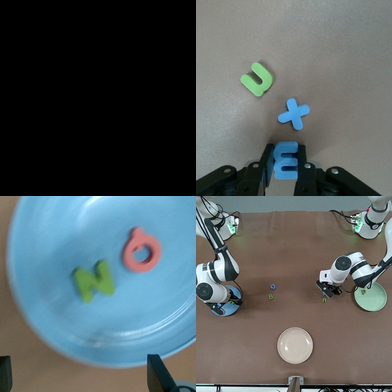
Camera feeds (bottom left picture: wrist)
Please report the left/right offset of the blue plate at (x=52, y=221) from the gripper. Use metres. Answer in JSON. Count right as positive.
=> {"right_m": -0.022}
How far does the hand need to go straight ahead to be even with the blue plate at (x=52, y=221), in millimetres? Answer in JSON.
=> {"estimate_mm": 26}
